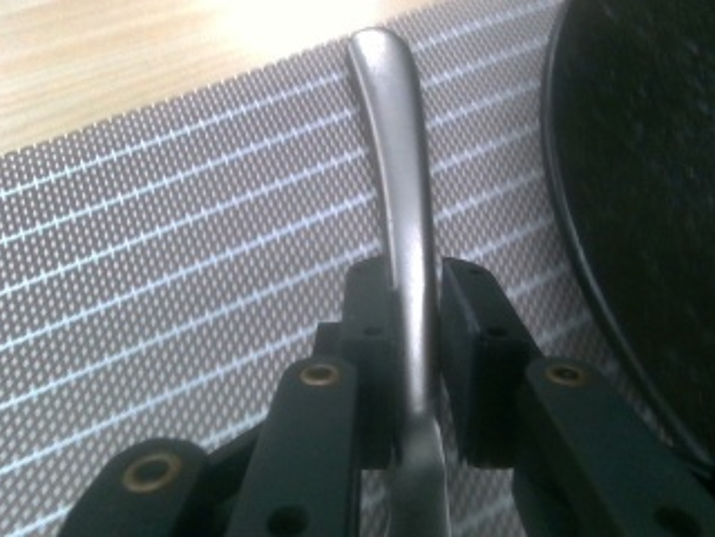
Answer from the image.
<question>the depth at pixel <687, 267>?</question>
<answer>about 10.3 cm</answer>
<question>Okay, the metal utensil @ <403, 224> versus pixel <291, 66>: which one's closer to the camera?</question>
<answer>the metal utensil @ <403, 224></answer>
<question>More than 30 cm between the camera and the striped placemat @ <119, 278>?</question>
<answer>no</answer>
